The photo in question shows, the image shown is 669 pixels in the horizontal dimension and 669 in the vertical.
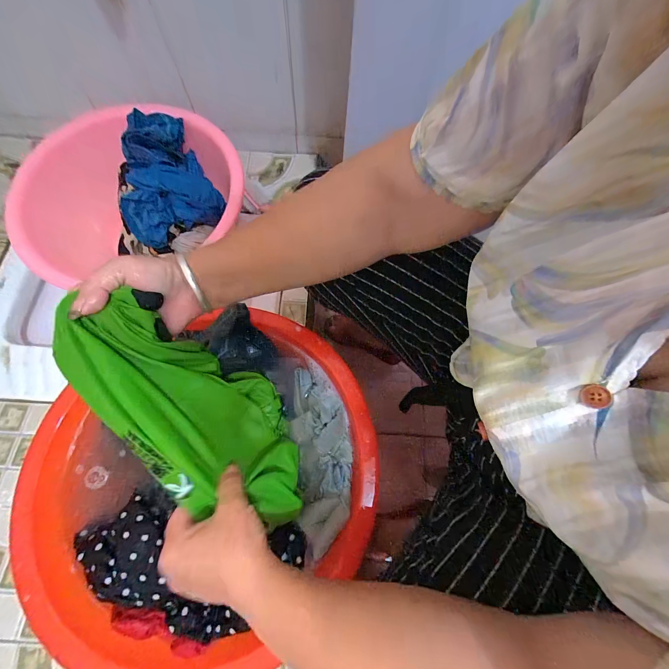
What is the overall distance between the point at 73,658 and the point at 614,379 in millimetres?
524

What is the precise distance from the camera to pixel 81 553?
328mm

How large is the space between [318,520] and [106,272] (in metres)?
0.35

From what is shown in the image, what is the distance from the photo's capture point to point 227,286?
0.28m

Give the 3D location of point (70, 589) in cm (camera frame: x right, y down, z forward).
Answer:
(-29.5, 28.5, 32.4)

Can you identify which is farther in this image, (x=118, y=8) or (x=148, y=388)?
(x=118, y=8)

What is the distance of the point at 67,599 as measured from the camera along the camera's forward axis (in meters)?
0.32

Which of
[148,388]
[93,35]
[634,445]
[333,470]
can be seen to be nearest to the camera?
[634,445]

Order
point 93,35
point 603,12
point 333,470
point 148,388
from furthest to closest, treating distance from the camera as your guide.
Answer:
point 93,35 → point 333,470 → point 148,388 → point 603,12

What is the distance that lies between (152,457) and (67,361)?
0.10 m

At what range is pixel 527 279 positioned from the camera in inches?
6.75

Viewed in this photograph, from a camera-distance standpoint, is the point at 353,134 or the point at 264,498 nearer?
the point at 264,498

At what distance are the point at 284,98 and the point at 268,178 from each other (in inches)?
5.80

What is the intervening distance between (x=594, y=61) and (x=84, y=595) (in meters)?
0.60

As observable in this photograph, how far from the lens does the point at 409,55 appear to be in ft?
1.03

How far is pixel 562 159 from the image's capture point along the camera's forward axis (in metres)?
0.14

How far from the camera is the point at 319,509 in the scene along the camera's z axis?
0.37 m

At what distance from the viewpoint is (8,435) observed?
0.46m

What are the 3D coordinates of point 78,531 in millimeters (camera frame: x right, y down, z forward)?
(-314, 242, 355)

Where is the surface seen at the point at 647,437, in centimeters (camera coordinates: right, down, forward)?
(14.8, 4.9, 13.7)

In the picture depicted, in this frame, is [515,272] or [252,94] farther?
[252,94]

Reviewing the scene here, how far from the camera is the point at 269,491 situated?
30.5 centimetres

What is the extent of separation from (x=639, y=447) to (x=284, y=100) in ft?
2.35
